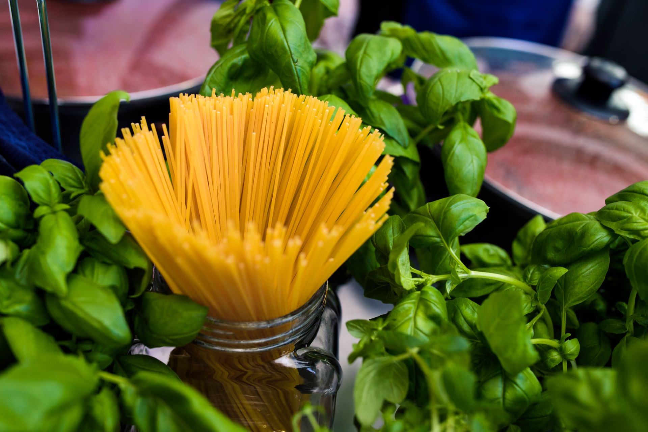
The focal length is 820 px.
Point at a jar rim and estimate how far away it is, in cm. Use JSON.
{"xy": [275, 320], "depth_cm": 44.9}
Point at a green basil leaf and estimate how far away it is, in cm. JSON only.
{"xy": [100, 133], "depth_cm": 45.7}
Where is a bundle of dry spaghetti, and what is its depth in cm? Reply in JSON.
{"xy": [250, 197], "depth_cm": 50.0}
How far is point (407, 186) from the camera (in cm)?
57.1
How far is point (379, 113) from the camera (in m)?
0.554
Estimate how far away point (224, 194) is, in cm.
49.8
